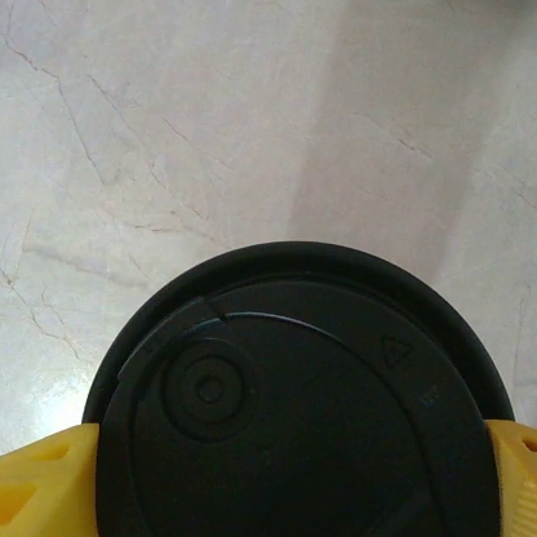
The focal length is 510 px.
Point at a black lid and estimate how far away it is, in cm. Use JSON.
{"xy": [291, 403], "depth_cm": 8.8}
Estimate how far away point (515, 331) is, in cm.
21.4
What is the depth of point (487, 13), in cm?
22.4
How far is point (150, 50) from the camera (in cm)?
24.4
